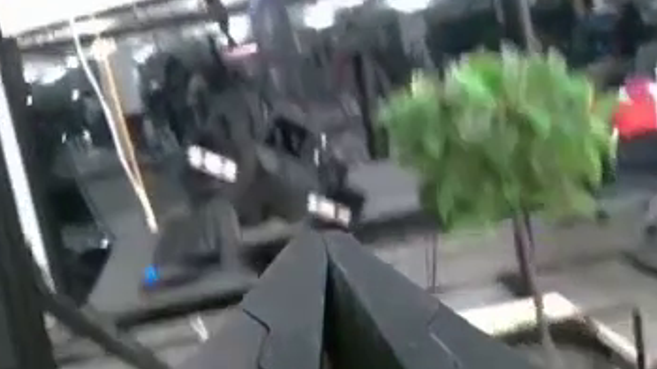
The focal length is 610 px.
[INFO] the spot at 192,157 depth from viewpoint: 1.9 feet
[INFO] the spot at 640,157 to the spot at 571,21 dist: 3.2 feet
[INFO] the spot at 637,251 depth estimate: 11.9 feet
[INFO] sensor-to-spot at 166,106 distance: 12.5 feet
[INFO] camera-to-spot at 294,213 distance: 1.9 feet
[INFO] the spot at 196,29 observed depth: 12.4 feet
